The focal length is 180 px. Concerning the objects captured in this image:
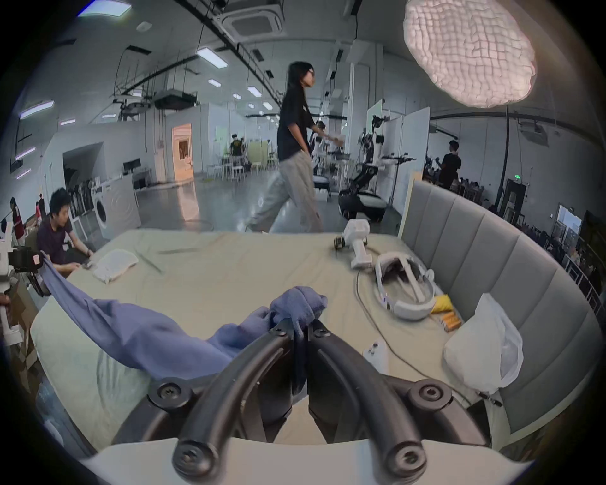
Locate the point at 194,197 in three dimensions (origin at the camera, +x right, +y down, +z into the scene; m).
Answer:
(-2.398, -1.005, 3.431)

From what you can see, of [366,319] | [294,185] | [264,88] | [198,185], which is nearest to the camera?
[366,319]

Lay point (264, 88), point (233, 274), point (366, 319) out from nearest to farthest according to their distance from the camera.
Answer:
point (366, 319) < point (233, 274) < point (264, 88)

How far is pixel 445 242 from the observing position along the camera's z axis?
0.560 meters

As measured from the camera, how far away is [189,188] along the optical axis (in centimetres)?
416.3

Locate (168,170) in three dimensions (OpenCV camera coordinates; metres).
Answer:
(-5.265, -2.845, 5.333)

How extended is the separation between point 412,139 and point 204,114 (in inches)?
260.16

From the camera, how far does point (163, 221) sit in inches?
90.20

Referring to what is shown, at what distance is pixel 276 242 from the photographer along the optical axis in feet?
2.808

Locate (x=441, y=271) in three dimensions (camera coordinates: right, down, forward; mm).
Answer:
(554, 115, 572)

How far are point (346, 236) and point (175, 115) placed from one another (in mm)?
7868

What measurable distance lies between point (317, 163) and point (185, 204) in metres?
2.868

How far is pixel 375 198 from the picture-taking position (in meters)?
2.380

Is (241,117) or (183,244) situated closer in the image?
(183,244)

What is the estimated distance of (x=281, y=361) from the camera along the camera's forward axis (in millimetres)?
71

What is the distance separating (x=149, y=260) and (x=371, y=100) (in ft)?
20.378

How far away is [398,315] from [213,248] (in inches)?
31.79

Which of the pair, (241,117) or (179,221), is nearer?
(179,221)

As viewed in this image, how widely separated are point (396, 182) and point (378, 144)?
1.185 metres

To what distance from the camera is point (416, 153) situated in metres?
2.024

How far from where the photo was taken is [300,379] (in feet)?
0.274

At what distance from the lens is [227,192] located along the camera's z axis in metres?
3.754

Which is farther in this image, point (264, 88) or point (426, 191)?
point (264, 88)
